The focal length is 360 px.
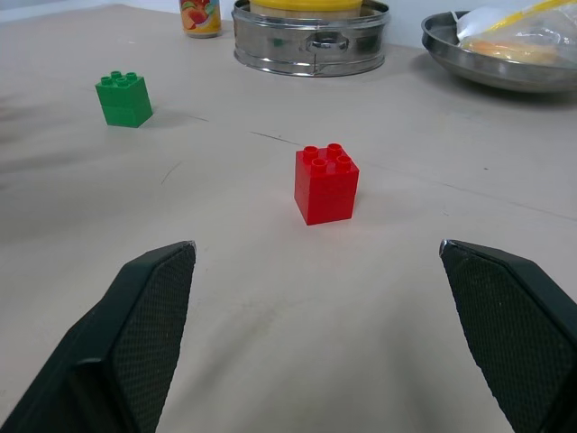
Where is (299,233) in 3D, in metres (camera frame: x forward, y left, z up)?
(0.205, -0.010, -0.010)

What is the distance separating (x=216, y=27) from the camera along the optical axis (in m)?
0.560

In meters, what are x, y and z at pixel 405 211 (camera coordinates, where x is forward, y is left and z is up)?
(0.219, -0.076, 0.003)

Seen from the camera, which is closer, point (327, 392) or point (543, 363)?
point (543, 363)

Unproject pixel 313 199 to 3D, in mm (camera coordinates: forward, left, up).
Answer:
(200, -17, 9)

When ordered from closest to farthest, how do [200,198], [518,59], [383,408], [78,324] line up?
[78,324] < [383,408] < [200,198] < [518,59]

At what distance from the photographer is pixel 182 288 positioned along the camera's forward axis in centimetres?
9.0

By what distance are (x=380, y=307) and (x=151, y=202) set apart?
155mm

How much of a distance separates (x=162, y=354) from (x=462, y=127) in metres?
0.310

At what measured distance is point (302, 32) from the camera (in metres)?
0.404

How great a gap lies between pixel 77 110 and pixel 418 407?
0.372m

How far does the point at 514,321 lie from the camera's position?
7.0 cm

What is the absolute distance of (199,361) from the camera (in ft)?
0.478

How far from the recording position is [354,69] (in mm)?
425

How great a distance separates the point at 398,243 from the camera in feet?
0.647

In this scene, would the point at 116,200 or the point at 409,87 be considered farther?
the point at 409,87

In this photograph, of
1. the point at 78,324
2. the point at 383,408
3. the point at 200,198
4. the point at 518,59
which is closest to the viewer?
the point at 78,324

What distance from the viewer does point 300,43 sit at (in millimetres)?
411

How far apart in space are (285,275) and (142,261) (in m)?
0.108

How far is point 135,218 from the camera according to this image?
0.218 meters

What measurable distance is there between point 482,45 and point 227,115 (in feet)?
0.920

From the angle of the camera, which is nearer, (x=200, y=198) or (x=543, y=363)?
(x=543, y=363)

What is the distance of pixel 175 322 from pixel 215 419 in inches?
2.57
